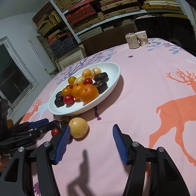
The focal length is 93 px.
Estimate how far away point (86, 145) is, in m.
0.161
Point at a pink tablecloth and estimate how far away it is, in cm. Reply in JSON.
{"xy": [144, 93], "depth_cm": 18.0}
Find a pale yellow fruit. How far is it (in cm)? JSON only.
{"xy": [78, 127], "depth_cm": 16.4}
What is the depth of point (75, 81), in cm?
30.5
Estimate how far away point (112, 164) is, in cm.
11.3
